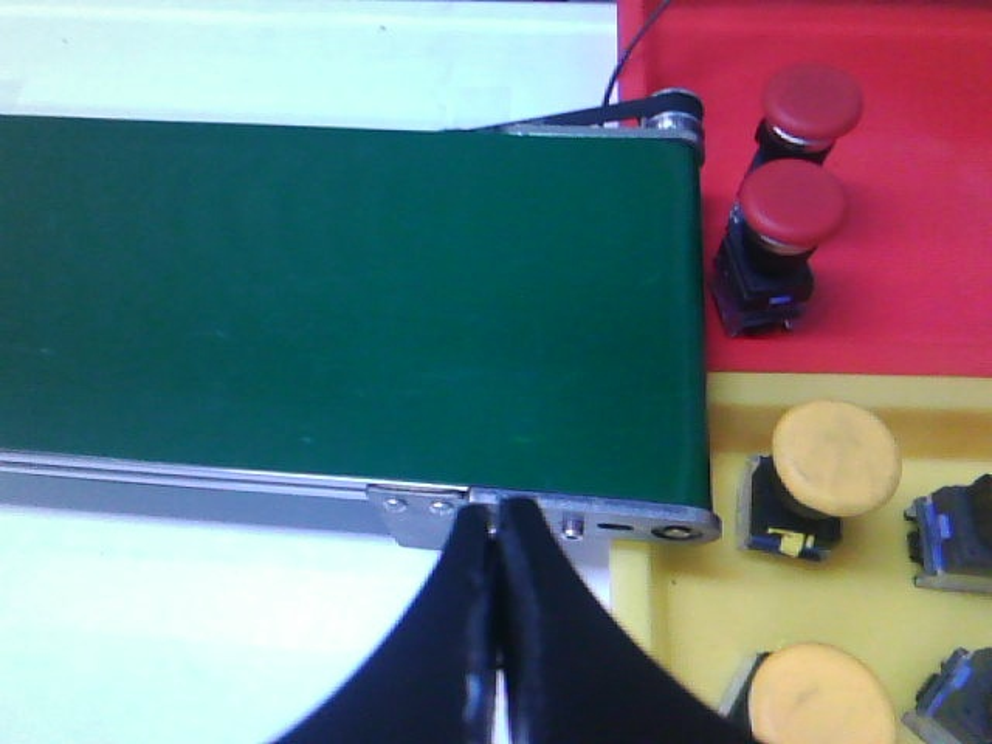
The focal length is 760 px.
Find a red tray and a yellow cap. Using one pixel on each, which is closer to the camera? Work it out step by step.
Red tray: at (901, 306), depth ≈ 34.4 cm
Yellow cap: at (834, 453), depth ≈ 23.6 cm
Compare the depths: 23.6 < 34.4
Answer: yellow cap
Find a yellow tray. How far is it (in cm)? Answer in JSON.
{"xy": [710, 605], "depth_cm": 29.0}
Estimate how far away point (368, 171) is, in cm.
30.5
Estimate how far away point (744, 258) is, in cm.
31.2
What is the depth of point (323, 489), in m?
0.254
